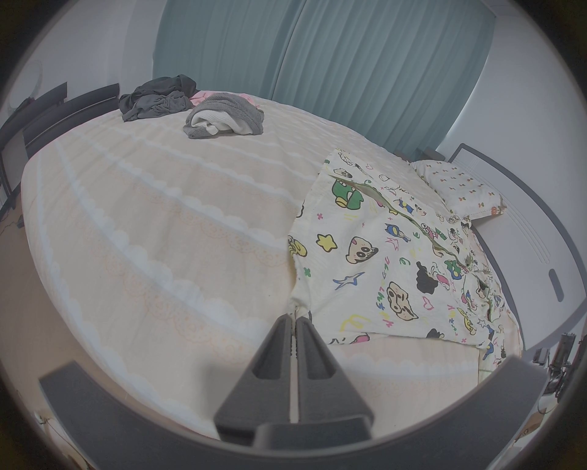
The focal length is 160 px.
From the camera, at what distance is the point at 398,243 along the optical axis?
0.653 ft

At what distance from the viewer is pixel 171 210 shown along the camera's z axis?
13.5 cm

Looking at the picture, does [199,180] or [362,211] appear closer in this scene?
[199,180]

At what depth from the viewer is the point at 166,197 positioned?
0.468 ft

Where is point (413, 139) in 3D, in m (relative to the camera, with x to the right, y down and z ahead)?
(1.200, -0.943, 1.171)

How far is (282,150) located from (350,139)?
0.600 m

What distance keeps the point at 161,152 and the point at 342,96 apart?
4.967ft

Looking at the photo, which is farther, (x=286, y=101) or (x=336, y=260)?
(x=286, y=101)

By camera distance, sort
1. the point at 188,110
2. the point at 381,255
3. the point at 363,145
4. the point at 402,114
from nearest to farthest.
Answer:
1. the point at 381,255
2. the point at 188,110
3. the point at 363,145
4. the point at 402,114

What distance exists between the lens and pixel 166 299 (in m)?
0.088

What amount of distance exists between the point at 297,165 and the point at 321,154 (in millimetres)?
125

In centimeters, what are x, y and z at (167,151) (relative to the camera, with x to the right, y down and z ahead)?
(-20.5, -13.7, 20.0)

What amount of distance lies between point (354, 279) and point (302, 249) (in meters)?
0.052

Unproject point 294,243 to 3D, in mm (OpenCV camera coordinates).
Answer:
(2, 8, 143)

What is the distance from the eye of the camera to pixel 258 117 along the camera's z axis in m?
0.327

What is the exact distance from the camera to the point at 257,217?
0.539 ft

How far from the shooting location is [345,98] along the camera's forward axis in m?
1.067

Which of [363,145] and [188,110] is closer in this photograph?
[188,110]

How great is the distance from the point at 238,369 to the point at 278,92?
1.725 metres

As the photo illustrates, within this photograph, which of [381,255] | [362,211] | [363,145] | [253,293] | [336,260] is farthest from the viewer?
[363,145]

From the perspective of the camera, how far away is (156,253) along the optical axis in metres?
0.104

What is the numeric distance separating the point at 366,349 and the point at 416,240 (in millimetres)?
218

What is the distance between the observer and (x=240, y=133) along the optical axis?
31.9cm
